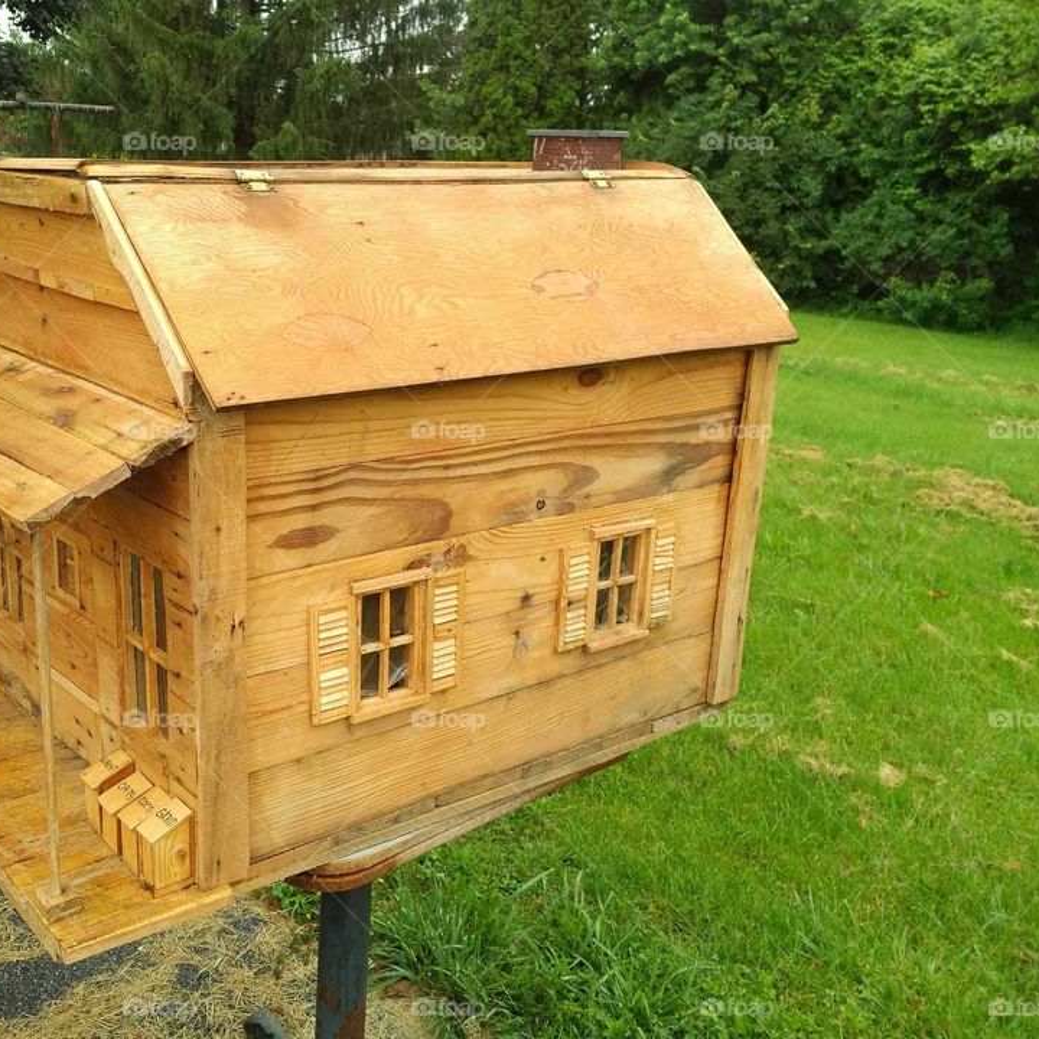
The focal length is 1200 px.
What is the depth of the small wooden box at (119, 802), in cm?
235.7
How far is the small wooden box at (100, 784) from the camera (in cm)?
243.8
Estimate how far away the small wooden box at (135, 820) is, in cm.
227.9
